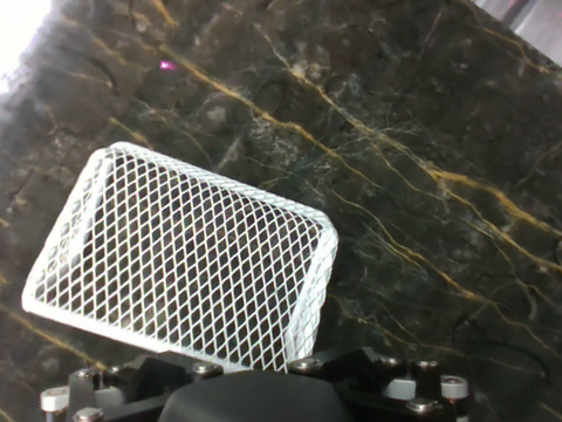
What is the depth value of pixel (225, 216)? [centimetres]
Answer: 25 cm
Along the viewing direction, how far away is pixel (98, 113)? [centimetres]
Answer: 25 cm
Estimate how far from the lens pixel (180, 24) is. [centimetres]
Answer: 24 cm
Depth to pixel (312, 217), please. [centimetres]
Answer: 25 cm
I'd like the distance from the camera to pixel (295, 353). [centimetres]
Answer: 26 cm
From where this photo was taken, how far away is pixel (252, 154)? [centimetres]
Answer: 25 cm
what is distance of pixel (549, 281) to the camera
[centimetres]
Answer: 27 cm
